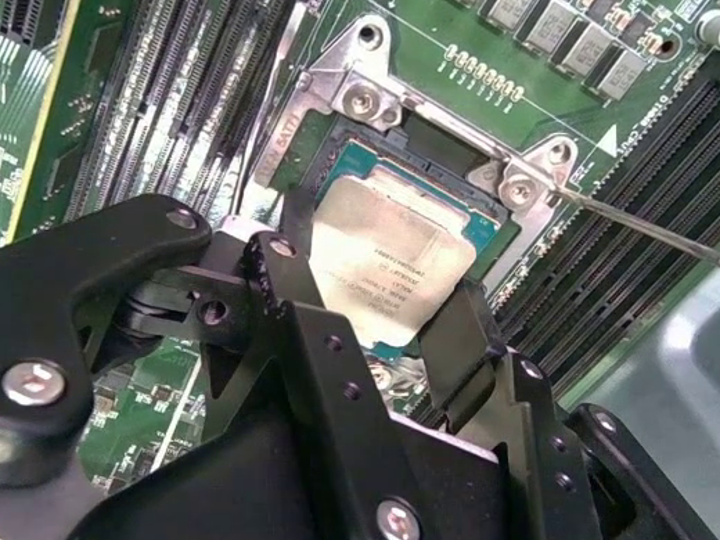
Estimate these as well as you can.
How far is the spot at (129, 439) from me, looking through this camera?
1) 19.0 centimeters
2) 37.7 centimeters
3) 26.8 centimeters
1)
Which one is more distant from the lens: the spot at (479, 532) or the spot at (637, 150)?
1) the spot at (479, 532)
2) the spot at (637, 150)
2)
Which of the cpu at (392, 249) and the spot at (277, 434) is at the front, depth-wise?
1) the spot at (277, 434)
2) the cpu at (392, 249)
1)
